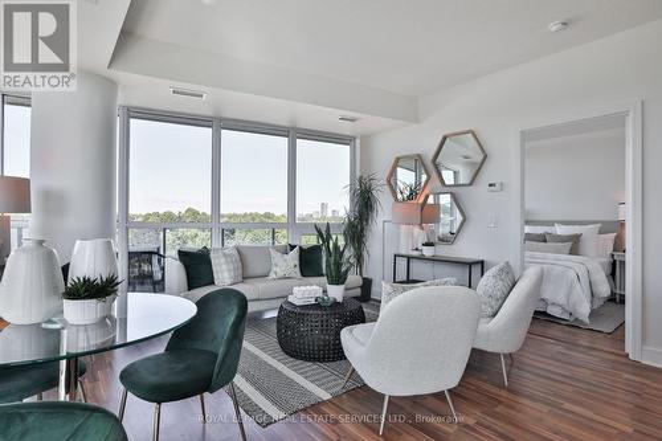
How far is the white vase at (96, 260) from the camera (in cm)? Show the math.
Edges: (70, 262), (117, 262)
Real span ≈ 20.3 cm
Span in the image = 117 - 70 = 47 px
Focal length ≈ 380 px
Distance = focal length * real span / span in the image = 380 * 20.3 / 47 = 164.1 cm
